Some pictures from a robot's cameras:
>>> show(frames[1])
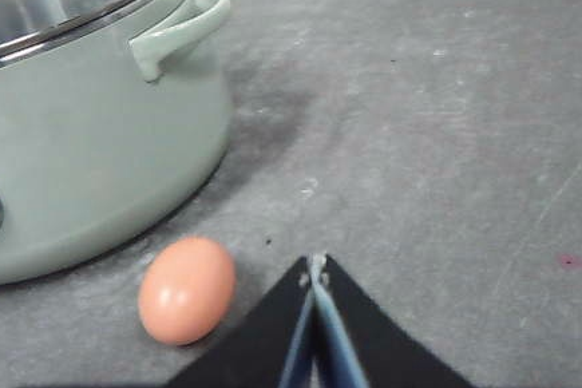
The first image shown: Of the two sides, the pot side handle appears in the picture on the left.
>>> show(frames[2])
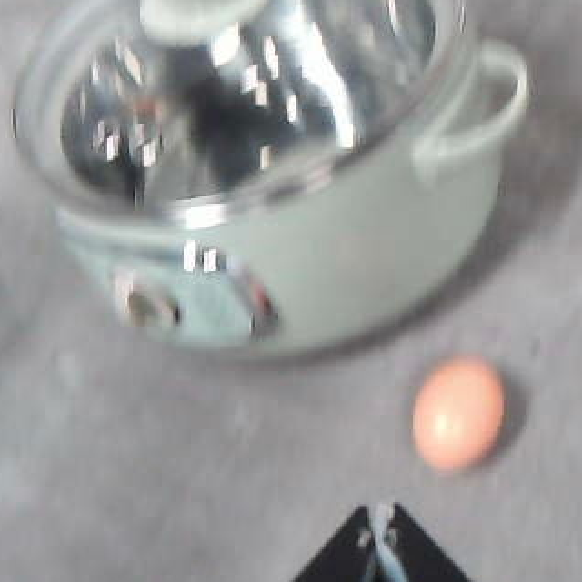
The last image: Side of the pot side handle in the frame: right.
